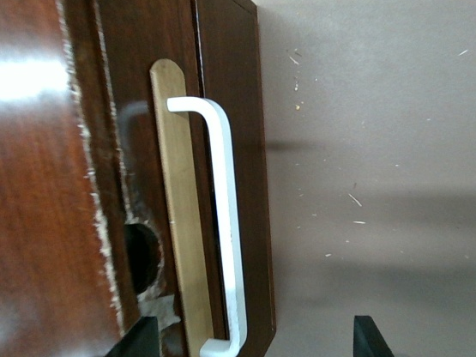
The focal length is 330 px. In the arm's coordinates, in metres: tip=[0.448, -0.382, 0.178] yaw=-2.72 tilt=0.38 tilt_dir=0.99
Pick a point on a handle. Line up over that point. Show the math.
Handle: at (225, 217)
Going straight down, the gripper lands at: (325, 214)
Error right in the image ≈ -0.027 m
Error up in the image ≈ 0.047 m
Image right, in the arm's axes = (cos(yaw), sin(yaw)) = (cos(-2.72), sin(-2.72)) = (-0.912, -0.409)
Image up, in the arm's axes = (-sin(yaw), cos(yaw)) = (0.409, -0.912)
Move = error right × image right + error up × image up = -0.027 × (-0.912, -0.409) + 0.047 × (0.409, -0.912) = (0.044, -0.032) m
Target = tip + move = (0.448, -0.382) + (0.044, -0.032) = (0.492, -0.414) m
Distance to move = √(0.044² + (-0.032)²) = 0.054 m
Lined up to begin with (within 0.02 m)? 0.054 ≥ 0.02, so no
